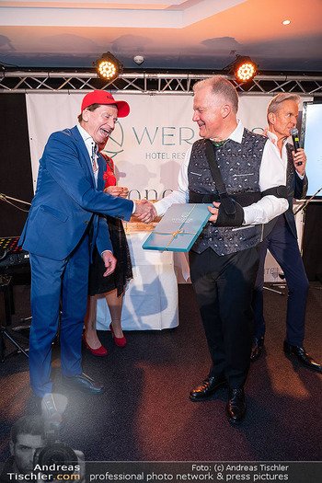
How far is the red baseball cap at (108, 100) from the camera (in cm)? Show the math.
Edge pixels: (82, 101), (129, 106)
Actual span ~ 24.4 cm
Span in pixels = sqrt((129 - 82)**2 + (106 - 101)**2) = 47 px
Focal length ~ 320 px
Distance from the camera = focal length * actual span / span in pixels = 320 * 24.4 / 47 = 166.1 cm
